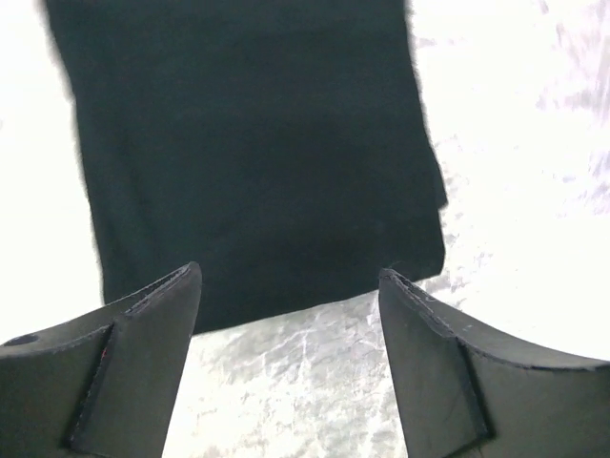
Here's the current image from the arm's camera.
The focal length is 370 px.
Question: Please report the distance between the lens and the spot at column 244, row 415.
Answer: 0.283 meters

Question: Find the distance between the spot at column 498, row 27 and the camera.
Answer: 0.330 meters

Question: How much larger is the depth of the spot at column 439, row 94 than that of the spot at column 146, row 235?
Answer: 0.053 meters

